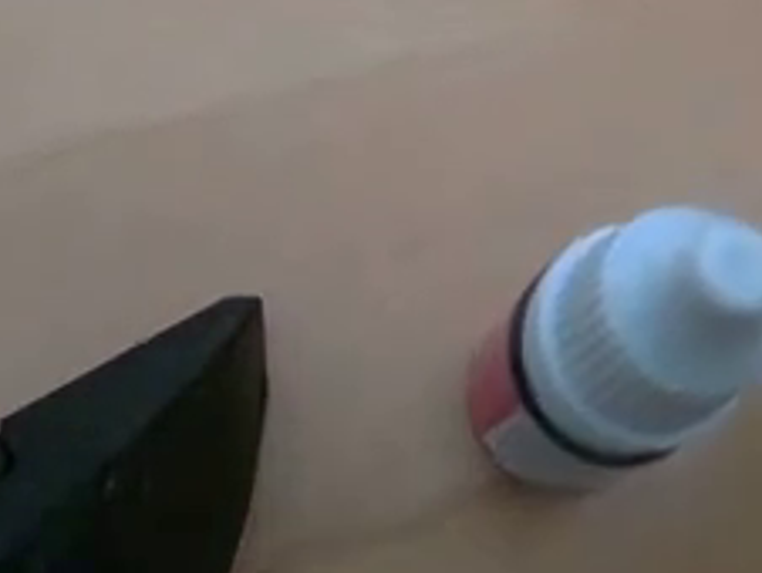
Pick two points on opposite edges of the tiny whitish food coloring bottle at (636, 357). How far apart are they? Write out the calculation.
Actual span: about 1.7 cm
Edge pixels: (554, 263), (703, 433)
Apparent span = sqrt((703 - 554)^2 + (433 - 263)^2) = 226 px
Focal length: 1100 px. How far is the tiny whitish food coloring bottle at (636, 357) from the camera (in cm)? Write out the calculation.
Distance = focal length * actual span / apparent span = 1100 * 1.7 / 226 = 8.3 cm
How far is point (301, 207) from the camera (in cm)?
11.8
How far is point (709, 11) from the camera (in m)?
0.136
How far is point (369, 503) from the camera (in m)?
0.108
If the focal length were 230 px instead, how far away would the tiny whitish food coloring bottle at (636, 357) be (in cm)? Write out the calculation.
Distance = focal length * actual span / apparent span = 230 * 1.7 / 226 = 1.7 cm
